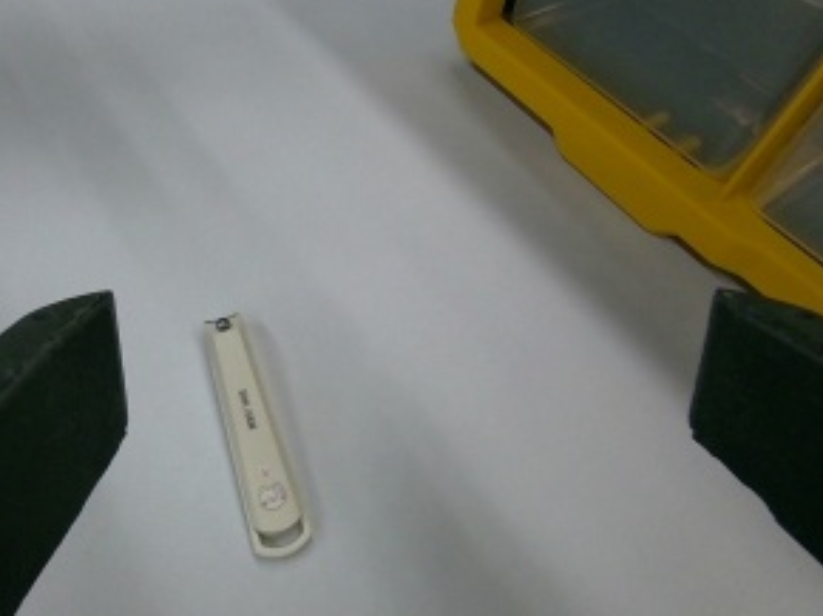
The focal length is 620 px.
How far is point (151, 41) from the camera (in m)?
0.28
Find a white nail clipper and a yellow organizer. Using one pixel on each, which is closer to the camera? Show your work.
White nail clipper: pixel (279, 523), depth ~ 15.5 cm
Yellow organizer: pixel (688, 197), depth ~ 21.1 cm
Compare the depths: 15.5 < 21.1
Answer: white nail clipper
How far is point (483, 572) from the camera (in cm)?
15.9
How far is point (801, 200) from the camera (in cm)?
19.2
